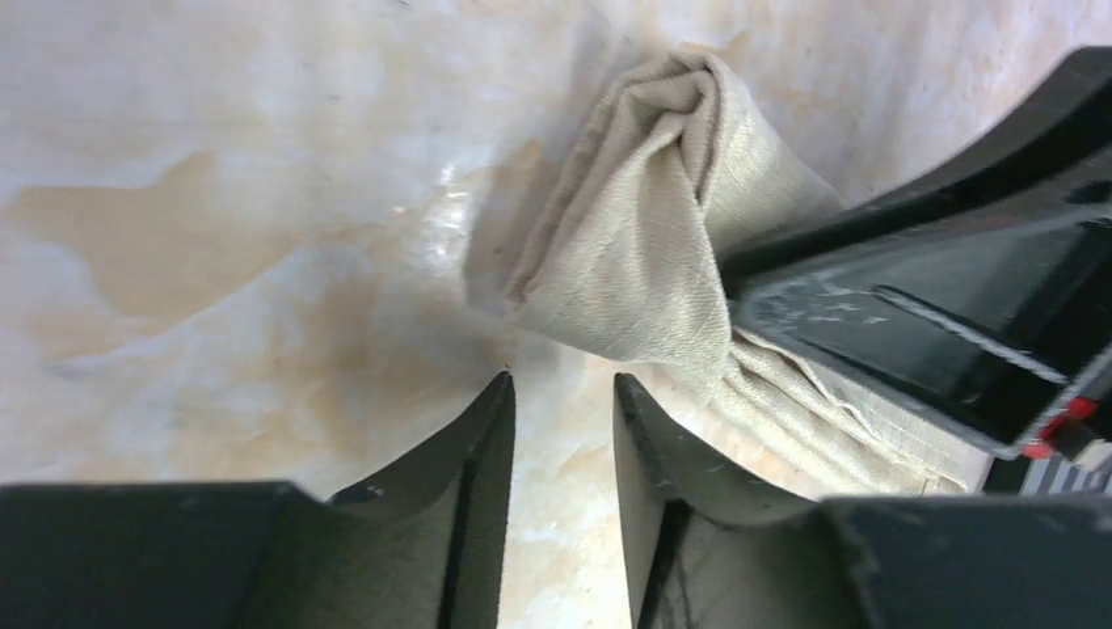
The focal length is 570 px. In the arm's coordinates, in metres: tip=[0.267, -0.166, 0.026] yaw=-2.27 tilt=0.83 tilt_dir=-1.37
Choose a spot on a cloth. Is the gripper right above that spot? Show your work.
Cloth: pixel (685, 180)
Where the gripper would land: (539, 373)
Offset right in the image: about 0.022 m
Offset up in the image: about 0.053 m
Image right, in the arm's axes = (cos(yaw), sin(yaw)) = (cos(-2.27), sin(-2.27)) = (-0.644, -0.765)
Image up, in the arm's axes = (-sin(yaw), cos(yaw)) = (0.765, -0.644)
Move = offset right * image right + offset up * image up = 0.022 * (-0.644, -0.765) + 0.053 * (0.765, -0.644) = (0.026, -0.051) m
Goal = tip + move = (0.267, -0.166) + (0.026, -0.051) = (0.293, -0.217) m
Length of the move = sqrt(0.026^2 + (-0.051)^2) = 0.057 m
Lined up (within 0.02 m)? 0.057 >= 0.02, so no
